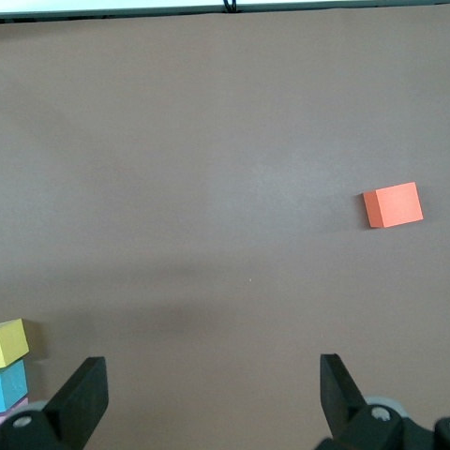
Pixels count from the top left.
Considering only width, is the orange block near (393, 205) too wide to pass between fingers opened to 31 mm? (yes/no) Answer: yes
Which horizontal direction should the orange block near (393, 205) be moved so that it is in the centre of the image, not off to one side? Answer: left
